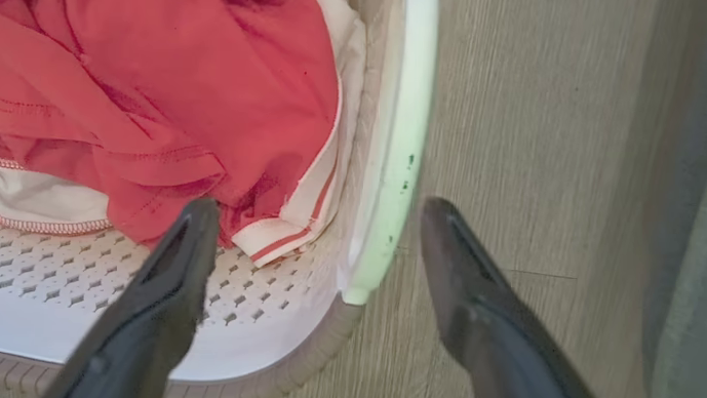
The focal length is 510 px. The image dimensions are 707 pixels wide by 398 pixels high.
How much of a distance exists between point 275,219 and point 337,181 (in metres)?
0.037

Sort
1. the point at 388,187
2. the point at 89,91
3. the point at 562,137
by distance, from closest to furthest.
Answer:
the point at 388,187 → the point at 89,91 → the point at 562,137

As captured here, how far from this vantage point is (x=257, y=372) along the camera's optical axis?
8.80 inches

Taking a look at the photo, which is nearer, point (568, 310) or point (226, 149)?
point (226, 149)

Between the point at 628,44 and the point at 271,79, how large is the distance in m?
0.209

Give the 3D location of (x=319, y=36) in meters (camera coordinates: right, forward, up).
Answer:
(-0.017, 0.242, 0.081)

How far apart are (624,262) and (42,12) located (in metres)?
0.360

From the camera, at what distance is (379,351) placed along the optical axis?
351mm

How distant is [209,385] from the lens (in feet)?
0.733

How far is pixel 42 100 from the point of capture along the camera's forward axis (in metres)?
0.237

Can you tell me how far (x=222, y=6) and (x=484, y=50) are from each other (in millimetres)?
158

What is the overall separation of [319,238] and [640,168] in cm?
19.8

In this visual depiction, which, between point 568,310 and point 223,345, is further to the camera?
point 568,310

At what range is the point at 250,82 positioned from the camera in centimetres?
24.4

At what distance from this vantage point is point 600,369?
13.68 inches

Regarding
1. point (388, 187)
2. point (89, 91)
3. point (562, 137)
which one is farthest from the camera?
point (562, 137)

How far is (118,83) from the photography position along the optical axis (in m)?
0.243

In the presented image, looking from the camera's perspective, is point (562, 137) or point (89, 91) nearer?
point (89, 91)

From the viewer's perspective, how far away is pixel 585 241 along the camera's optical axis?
0.327 m

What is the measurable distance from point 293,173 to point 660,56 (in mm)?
223

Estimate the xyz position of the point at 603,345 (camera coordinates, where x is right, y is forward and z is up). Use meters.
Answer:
(0.156, 0.343, -0.090)

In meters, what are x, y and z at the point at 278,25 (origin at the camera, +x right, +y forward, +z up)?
(-0.037, 0.240, 0.086)

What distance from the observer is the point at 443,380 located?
0.354 meters
